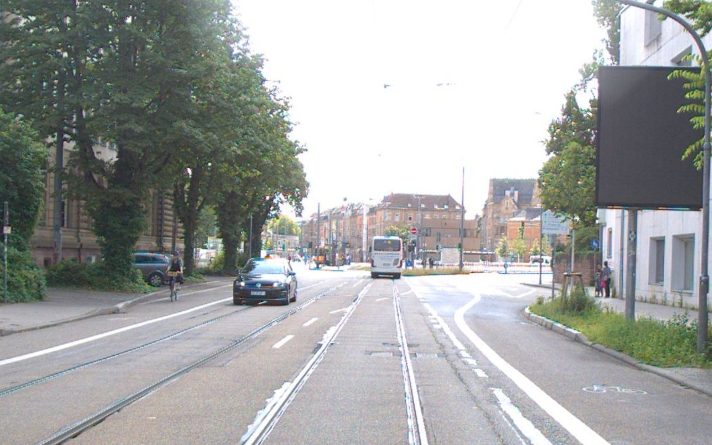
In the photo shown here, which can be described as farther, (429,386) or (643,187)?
(643,187)

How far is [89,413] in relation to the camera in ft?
34.6

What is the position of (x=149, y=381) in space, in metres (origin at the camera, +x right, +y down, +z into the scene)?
(-2.52, 1.86, 13.34)

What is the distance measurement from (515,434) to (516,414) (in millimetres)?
1187

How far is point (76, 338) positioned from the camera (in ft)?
69.1

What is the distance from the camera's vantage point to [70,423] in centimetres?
1005

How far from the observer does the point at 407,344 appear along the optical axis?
67.7 feet

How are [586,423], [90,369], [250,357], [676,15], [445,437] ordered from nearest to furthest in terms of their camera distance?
[445,437] → [586,423] → [90,369] → [250,357] → [676,15]

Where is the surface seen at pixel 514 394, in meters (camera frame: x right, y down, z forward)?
(1.88, 1.95, 12.73)

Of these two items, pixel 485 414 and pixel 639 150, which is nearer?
pixel 485 414

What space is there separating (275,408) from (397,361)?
5757mm

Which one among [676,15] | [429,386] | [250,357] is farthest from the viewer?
[676,15]

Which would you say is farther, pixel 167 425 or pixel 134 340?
pixel 134 340

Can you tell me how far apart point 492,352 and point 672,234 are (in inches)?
999

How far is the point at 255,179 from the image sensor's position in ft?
242

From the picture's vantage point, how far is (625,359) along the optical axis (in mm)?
19118

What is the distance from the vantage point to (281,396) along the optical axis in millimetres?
12099

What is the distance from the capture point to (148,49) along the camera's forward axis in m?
49.5

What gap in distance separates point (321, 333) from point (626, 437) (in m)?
13.3

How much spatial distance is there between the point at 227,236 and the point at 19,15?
29.4m

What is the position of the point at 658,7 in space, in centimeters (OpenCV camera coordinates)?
(510, -347, 1814)

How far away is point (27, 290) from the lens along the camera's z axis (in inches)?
1265

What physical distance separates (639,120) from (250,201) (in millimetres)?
55429
